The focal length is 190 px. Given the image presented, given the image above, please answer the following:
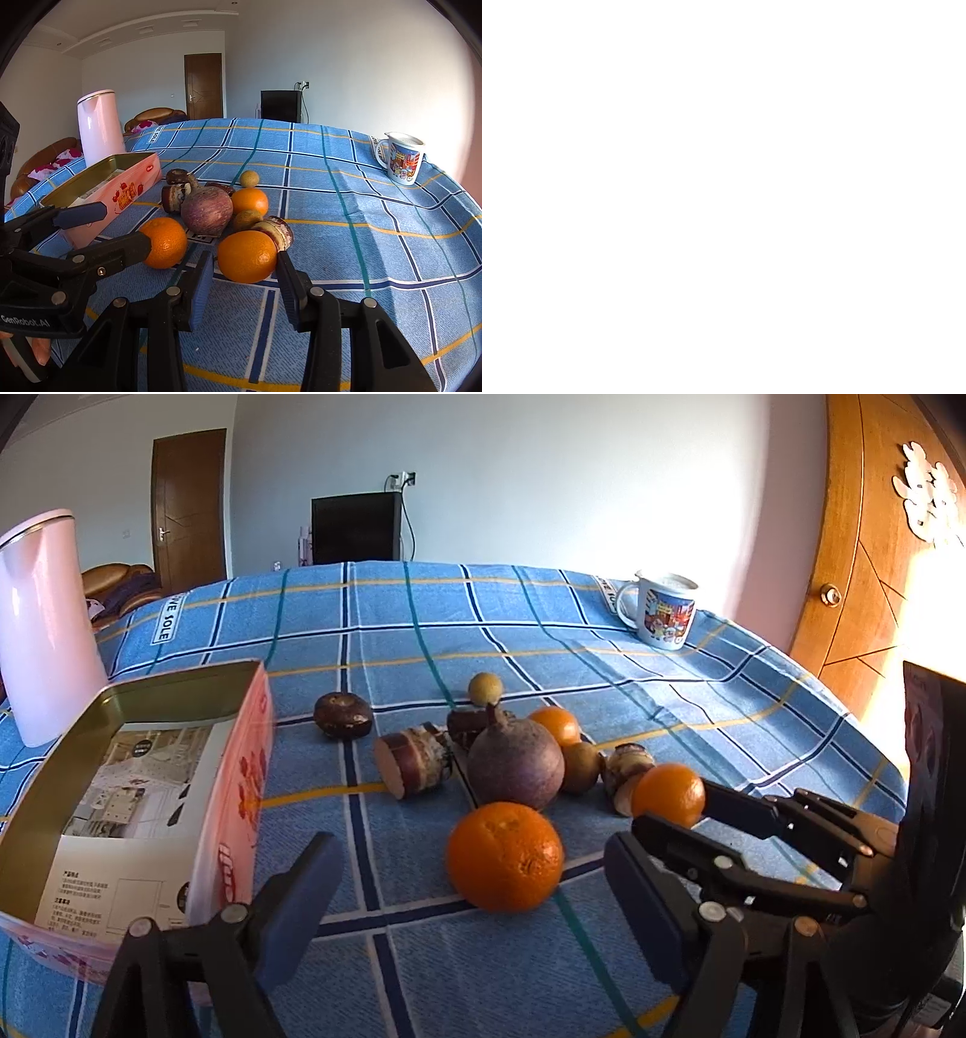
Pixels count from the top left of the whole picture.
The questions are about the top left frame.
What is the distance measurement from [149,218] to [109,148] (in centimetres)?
35.6

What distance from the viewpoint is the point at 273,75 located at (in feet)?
6.12

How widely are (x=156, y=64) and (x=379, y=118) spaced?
14.349 feet

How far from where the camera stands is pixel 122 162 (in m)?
0.32

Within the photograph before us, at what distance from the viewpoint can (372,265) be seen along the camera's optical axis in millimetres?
133

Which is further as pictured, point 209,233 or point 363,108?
point 363,108

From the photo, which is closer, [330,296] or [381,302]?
[330,296]

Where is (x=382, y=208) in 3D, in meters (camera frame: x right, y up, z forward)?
(0.199, -0.001, 0.209)

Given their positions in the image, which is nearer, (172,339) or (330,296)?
(172,339)

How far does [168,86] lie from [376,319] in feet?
15.21

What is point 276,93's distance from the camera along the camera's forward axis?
64.36 inches

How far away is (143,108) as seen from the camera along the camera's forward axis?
3322mm

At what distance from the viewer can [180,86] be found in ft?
11.20

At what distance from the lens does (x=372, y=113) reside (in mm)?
887

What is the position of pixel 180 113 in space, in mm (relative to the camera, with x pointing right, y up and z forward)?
(-1307, 1968, 3332)

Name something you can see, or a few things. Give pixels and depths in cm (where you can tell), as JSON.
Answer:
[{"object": "pink kettle", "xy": [100, 125], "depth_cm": 33.9}, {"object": "printed mug", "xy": [402, 162]}]

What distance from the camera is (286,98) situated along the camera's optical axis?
1511 millimetres

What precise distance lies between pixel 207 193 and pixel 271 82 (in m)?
2.43
